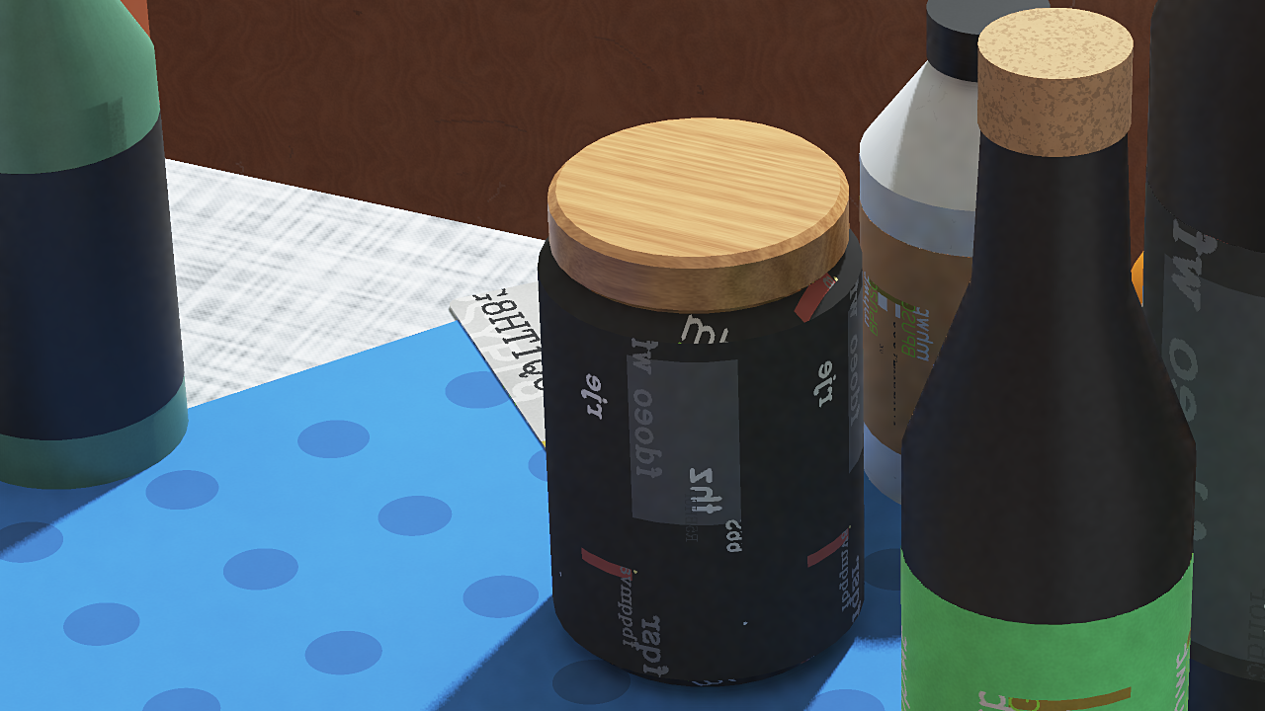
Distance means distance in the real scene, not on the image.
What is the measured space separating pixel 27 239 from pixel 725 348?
7.92 inches

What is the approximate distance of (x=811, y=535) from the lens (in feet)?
3.705

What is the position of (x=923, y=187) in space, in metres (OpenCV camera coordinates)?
(0.071, -0.041, 1.164)

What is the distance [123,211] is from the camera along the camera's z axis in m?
1.200

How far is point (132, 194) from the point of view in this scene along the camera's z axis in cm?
120.0

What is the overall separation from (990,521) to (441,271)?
39.2 cm

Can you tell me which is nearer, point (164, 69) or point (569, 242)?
point (569, 242)

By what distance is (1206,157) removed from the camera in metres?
1.016

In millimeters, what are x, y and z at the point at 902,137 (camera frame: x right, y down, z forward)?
(66, -53, 1171)

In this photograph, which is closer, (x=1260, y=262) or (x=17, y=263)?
(x=1260, y=262)

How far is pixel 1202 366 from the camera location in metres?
1.042

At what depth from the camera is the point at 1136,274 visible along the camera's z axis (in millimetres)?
1199

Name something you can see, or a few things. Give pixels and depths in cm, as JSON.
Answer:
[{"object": "jar", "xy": [703, 401], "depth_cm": 109.9}]

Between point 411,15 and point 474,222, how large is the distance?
0.073 metres

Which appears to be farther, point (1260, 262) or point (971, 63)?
point (971, 63)

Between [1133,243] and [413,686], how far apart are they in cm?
36.3

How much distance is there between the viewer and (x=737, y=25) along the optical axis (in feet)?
4.778

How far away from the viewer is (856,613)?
3.803 feet
